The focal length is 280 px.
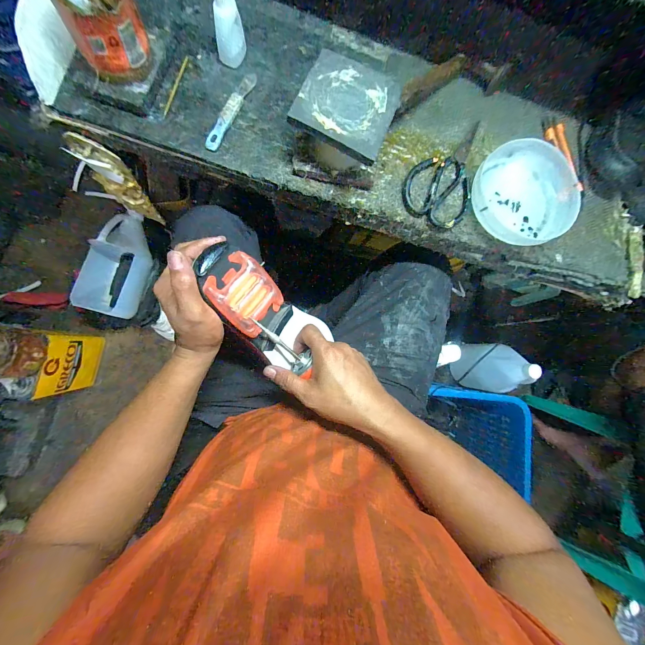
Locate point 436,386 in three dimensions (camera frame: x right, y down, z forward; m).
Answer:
(0.408, 0.231, 1.018)

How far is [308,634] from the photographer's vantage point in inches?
6.50

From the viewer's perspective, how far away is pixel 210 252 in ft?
0.978

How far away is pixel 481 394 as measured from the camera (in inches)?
34.19

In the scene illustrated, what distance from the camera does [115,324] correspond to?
87.5 centimetres

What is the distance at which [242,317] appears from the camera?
12.56 inches

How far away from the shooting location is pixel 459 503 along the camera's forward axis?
0.299 meters

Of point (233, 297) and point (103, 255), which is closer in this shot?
point (233, 297)

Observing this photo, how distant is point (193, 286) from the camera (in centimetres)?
27.1

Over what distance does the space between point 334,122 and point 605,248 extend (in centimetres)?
47.6

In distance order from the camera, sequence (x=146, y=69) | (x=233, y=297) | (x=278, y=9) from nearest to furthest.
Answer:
(x=233, y=297), (x=146, y=69), (x=278, y=9)

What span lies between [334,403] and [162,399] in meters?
0.189

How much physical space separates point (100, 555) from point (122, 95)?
1.741 feet

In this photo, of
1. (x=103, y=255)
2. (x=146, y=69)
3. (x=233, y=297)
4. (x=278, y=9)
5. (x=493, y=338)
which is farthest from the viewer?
(x=493, y=338)

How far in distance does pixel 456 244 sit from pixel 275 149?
303mm

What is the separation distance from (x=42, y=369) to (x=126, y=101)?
650 millimetres

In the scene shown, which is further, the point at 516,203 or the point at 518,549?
the point at 516,203

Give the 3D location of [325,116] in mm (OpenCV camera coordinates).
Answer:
(4, -246, 340)

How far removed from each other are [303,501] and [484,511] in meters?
0.193

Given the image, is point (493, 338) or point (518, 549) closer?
point (518, 549)

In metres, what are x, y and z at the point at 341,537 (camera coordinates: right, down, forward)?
(0.015, 0.168, 0.222)

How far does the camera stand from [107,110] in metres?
0.370

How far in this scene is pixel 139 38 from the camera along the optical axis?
34.1cm
